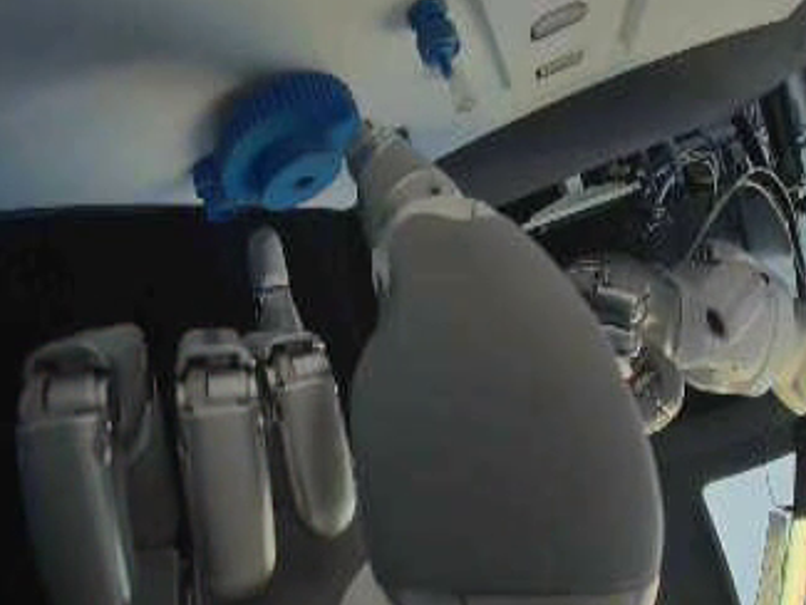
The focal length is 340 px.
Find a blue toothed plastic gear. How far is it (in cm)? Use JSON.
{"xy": [286, 137], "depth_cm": 11.5}
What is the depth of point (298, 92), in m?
0.105
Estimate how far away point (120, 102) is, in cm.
8.2
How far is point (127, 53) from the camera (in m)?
0.067
